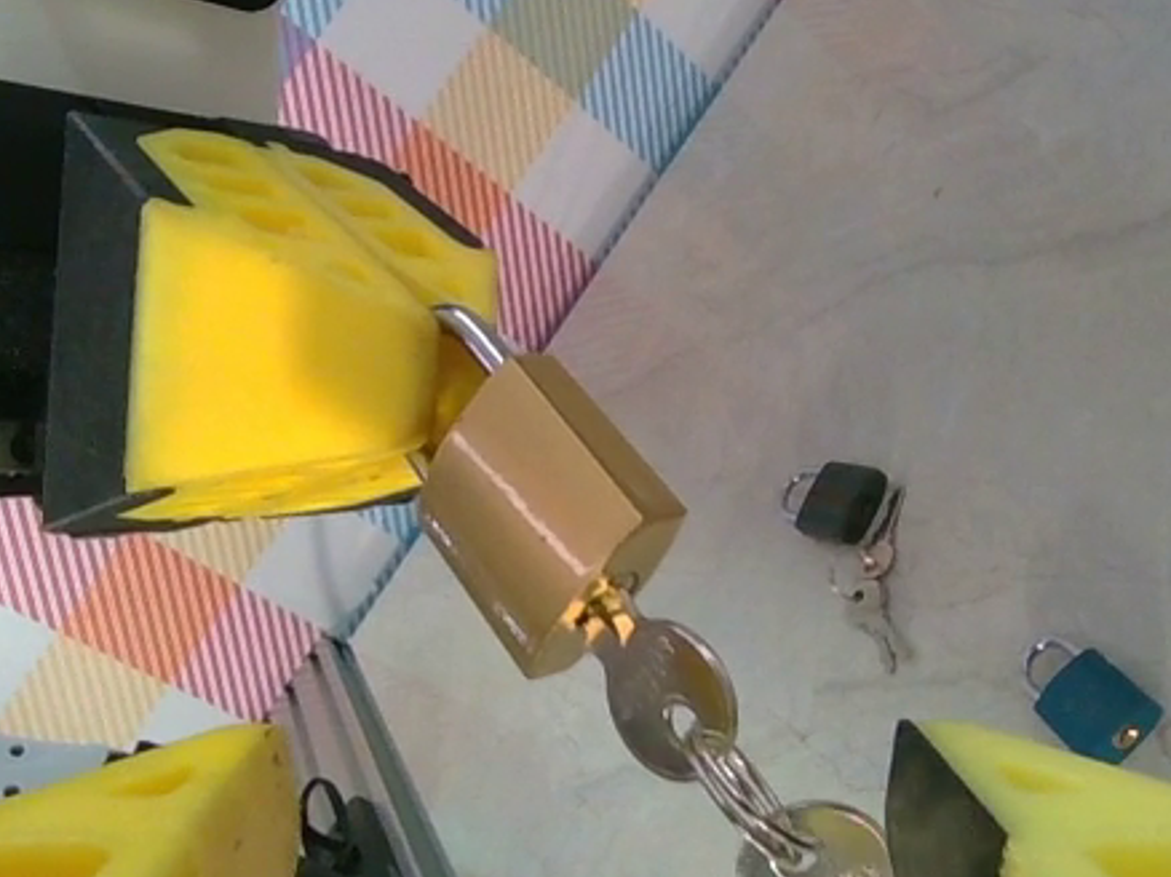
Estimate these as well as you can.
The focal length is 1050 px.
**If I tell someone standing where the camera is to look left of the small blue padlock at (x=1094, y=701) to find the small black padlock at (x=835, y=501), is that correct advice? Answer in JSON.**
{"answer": "yes"}

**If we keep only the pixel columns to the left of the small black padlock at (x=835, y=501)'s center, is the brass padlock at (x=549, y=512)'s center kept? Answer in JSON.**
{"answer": "yes"}

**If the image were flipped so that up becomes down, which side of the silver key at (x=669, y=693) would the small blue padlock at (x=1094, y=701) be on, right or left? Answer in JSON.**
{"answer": "right"}

